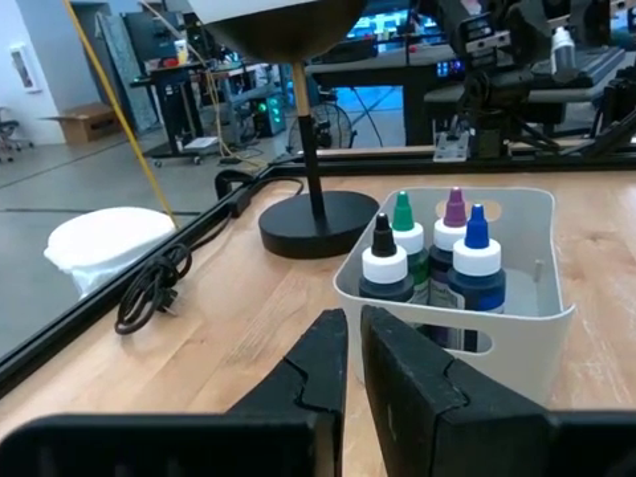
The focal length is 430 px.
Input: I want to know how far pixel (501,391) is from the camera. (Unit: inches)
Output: 2.5 inches
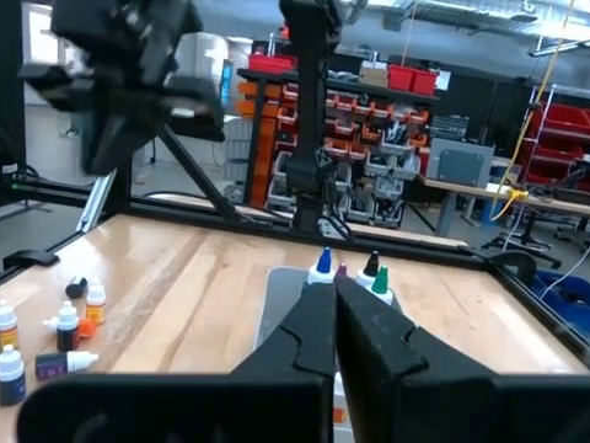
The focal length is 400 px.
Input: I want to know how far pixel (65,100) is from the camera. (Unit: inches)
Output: 14.2 inches
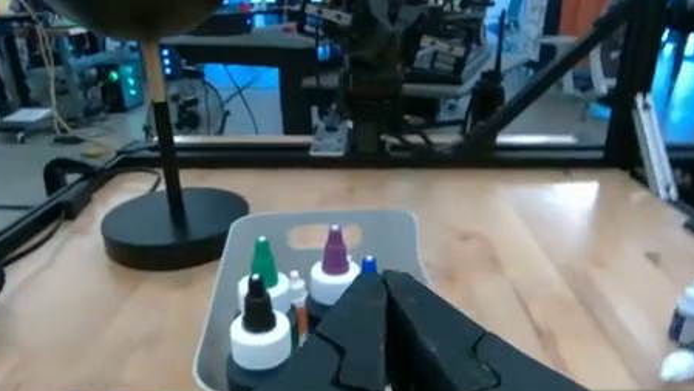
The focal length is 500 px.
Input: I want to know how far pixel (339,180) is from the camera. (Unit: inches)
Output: 27.4 inches
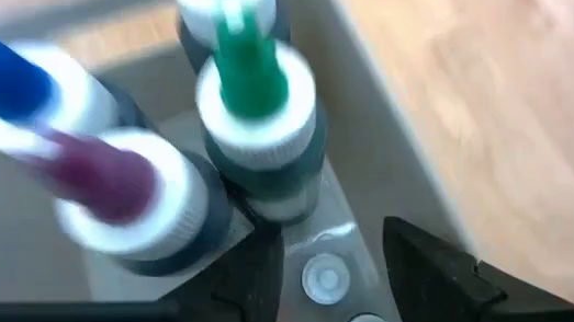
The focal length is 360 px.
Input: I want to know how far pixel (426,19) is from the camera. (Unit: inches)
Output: 8.1 inches
